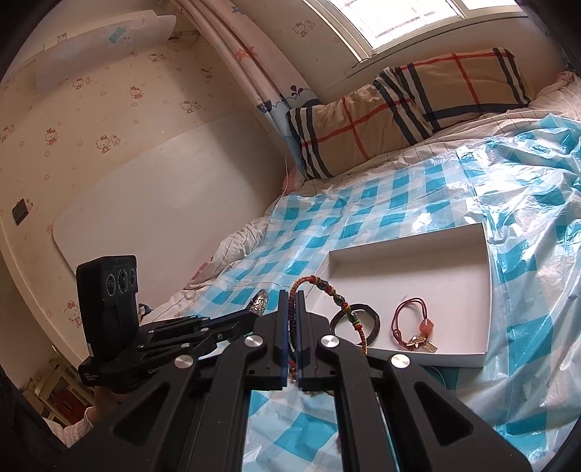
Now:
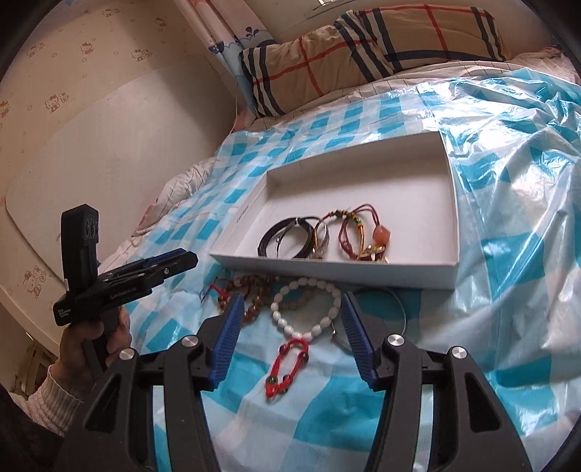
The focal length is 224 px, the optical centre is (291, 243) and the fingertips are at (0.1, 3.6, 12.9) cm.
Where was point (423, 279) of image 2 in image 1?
[460, 362]
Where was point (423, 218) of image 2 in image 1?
[464, 307]
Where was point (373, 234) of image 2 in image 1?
[420, 326]
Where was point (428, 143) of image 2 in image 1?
[472, 234]
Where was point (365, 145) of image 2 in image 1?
[419, 236]
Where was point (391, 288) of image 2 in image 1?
[435, 367]
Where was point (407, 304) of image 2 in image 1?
[447, 378]
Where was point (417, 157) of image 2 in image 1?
[462, 245]
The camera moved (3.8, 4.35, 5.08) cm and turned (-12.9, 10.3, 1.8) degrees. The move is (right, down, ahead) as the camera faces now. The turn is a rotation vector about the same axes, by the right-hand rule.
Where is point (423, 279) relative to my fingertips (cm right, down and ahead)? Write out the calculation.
Match in image 1: (460, 362)
Lens distortion: too large to triangulate
Depth by eye ≈ 13.7 cm
Right of the camera ≈ 9.3 cm
Down from the camera ≈ 2.5 cm
Offset = (right, down, depth) - fingertips = (9.3, 2.5, 13.7) - (0.1, 3.6, 12.9) = (9.2, -1.1, 0.8) cm
Would closing now pinch that exact spot? no
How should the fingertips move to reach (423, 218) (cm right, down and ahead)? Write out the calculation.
Match in image 1: (464, 307)
Lens distortion: too large to triangulate
Depth by eye ≈ 18.5 cm
Right of the camera ≈ 12.5 cm
Down from the camera ≈ -2.4 cm
Offset = (right, down, depth) - fingertips = (12.5, -2.4, 18.5) - (0.1, 3.6, 12.9) = (12.4, -6.0, 5.6) cm
Would closing now pinch that exact spot? no
